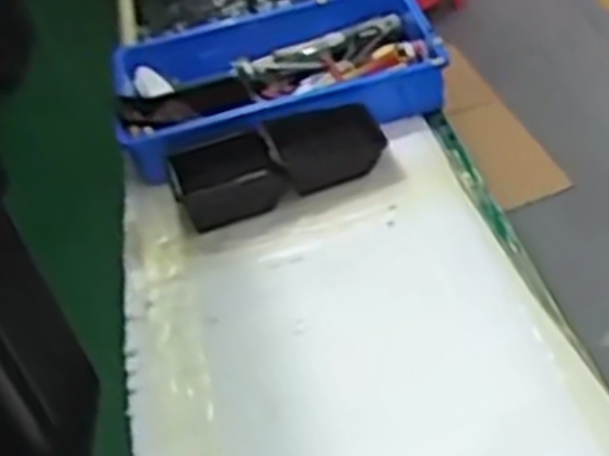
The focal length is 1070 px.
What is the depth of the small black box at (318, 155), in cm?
134.9
